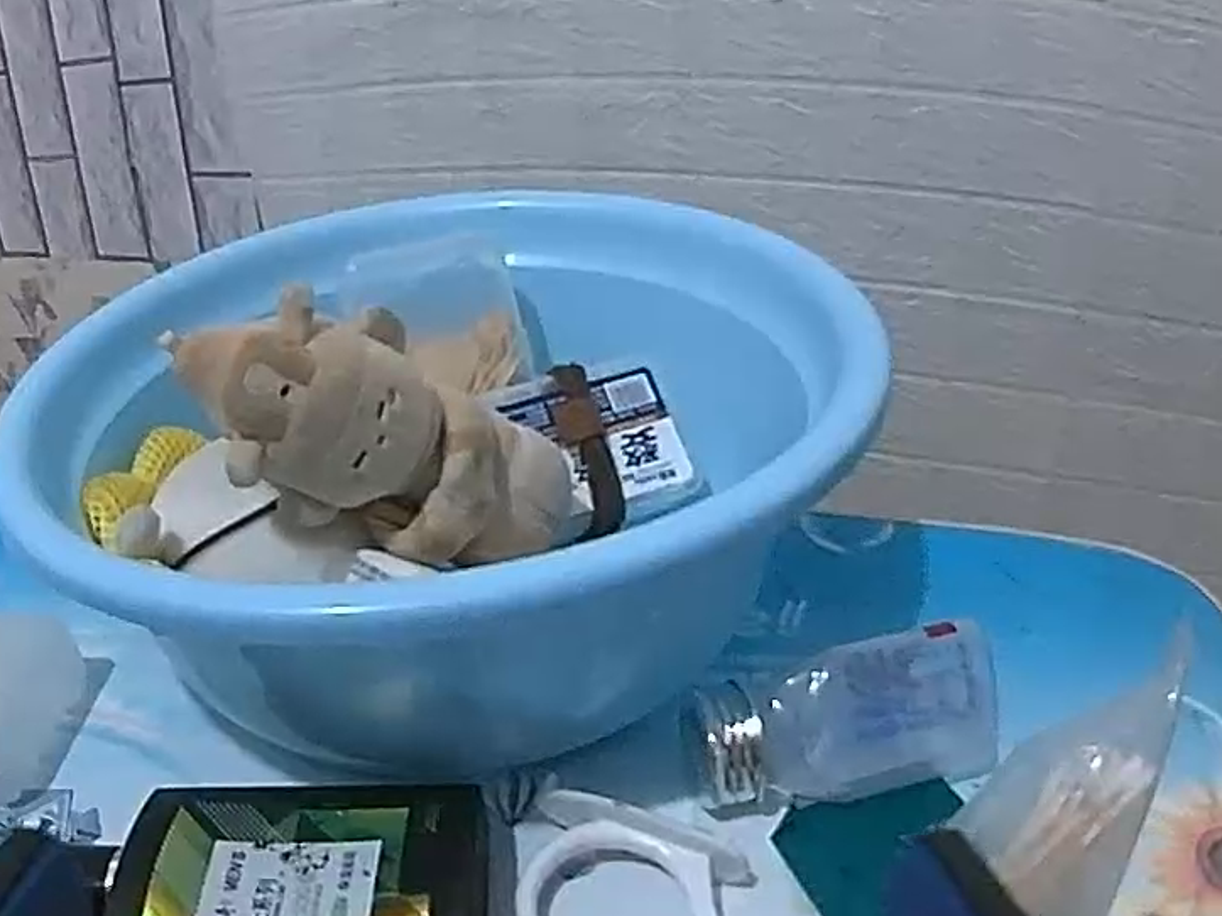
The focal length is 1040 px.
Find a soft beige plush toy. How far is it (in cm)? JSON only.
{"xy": [325, 413], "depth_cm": 24.7}
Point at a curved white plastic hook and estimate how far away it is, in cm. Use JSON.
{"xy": [644, 839], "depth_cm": 23.8}
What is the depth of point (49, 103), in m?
0.894
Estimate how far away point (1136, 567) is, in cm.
31.6
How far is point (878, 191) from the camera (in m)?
0.679
